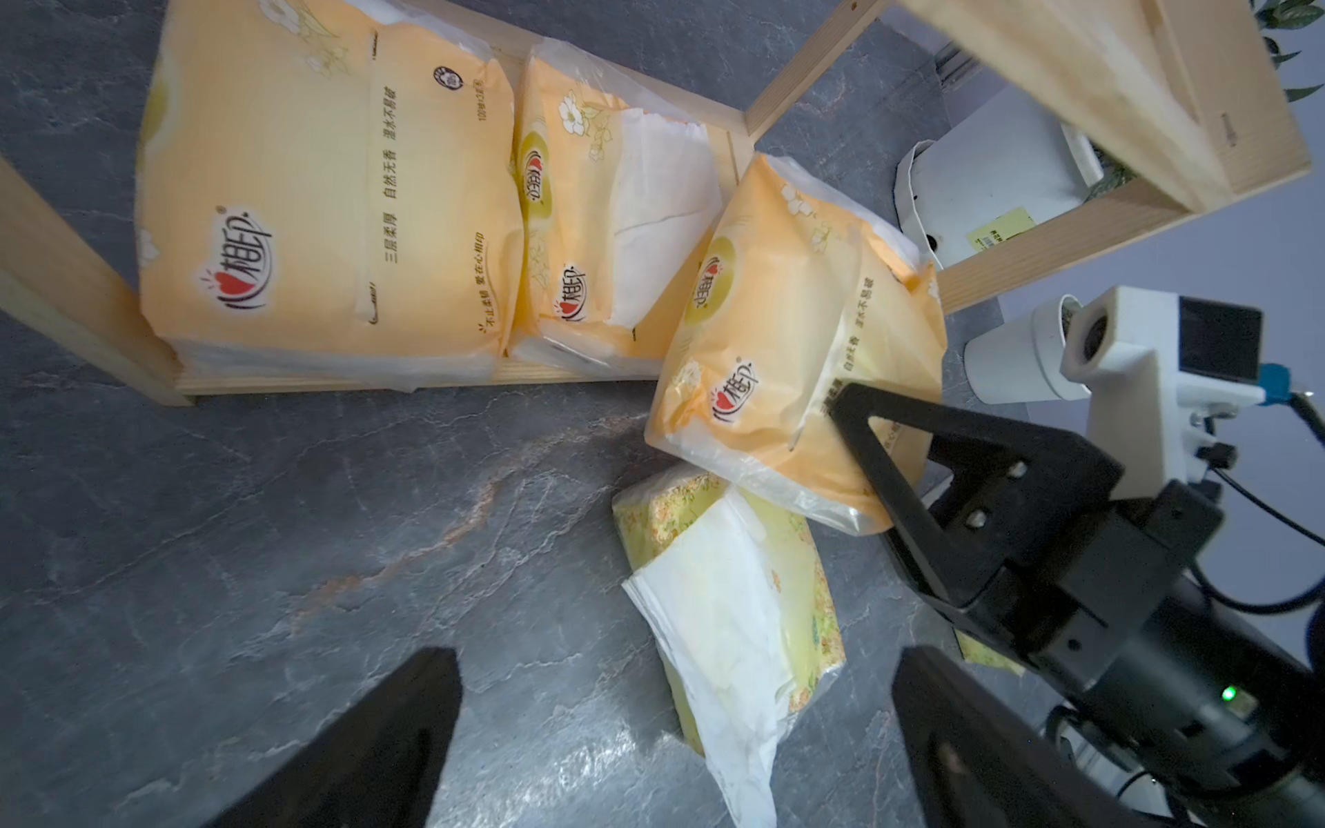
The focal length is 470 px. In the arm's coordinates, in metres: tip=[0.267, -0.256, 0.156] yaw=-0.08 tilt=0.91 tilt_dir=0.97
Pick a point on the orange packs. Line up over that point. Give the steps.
Orange packs: pixel (322, 201)
Where the gripper would land: (501, 608)
Gap right in the image ≈ -0.082 m
Gap up in the image ≈ 0.122 m
Image right, in the arm's axes = (cos(yaw), sin(yaw)) = (cos(-0.08), sin(-0.08)) = (0.997, -0.080)
Image up, in the arm's axes = (-sin(yaw), cos(yaw)) = (0.080, 0.997)
Move = gap right × image right + gap up × image up = -0.082 × (0.997, -0.080) + 0.122 × (0.080, 0.997) = (-0.072, 0.128) m
Goal = tip + move = (0.267, -0.256) + (-0.072, 0.128) = (0.195, -0.128) m
Length of the move = √((-0.072)² + 0.128²) = 0.147 m
Lined up already (within 0.02 m)? 0.147 ≥ 0.02, so no
